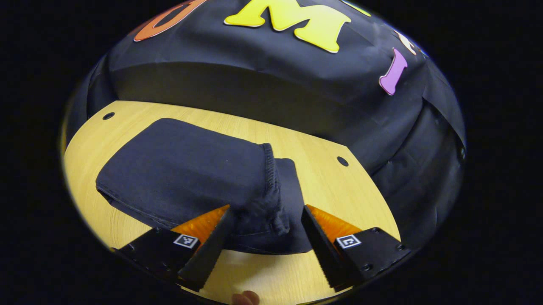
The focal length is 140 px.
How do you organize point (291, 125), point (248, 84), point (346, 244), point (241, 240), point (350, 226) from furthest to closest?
1. point (291, 125)
2. point (248, 84)
3. point (241, 240)
4. point (350, 226)
5. point (346, 244)

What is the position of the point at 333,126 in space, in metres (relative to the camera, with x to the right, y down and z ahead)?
(0.241, -0.128, 0.469)

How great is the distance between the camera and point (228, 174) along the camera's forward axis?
0.703 ft

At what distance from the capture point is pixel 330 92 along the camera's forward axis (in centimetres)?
36.5

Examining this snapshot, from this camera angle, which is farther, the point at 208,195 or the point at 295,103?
the point at 295,103

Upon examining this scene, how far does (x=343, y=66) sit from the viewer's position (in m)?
0.293

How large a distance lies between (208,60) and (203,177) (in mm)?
340

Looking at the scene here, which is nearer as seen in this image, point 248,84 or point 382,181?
point 248,84

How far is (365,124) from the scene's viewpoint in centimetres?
47.7

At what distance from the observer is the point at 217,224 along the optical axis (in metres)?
0.098

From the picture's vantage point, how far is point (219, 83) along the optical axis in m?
0.310

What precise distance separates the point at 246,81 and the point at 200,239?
1.261 ft

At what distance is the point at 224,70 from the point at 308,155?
1.200 feet

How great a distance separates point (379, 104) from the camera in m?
0.402

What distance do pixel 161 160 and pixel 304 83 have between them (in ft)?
1.335

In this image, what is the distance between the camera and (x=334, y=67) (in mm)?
293

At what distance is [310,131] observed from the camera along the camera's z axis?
1.596 feet

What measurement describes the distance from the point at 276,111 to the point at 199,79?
0.860 ft

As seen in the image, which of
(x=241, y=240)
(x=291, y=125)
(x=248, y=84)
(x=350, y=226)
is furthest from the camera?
(x=291, y=125)

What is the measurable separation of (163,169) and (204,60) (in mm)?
327

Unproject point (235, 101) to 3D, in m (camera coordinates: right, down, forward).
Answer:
(-0.104, -0.179, 0.359)

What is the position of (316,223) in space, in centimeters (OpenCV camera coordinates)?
(4.2, 7.1, 10.4)

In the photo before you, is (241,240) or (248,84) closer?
(241,240)
